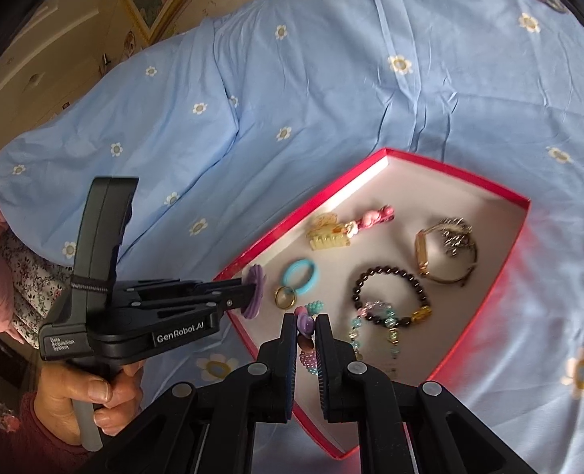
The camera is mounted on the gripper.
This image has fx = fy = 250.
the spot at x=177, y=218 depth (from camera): 0.549 meters
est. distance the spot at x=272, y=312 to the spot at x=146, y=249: 0.439 meters
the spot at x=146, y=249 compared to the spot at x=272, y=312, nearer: The spot at x=272, y=312
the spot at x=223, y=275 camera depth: 0.257 meters
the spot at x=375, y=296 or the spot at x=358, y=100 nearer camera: The spot at x=375, y=296
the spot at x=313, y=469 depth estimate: 0.110 meters
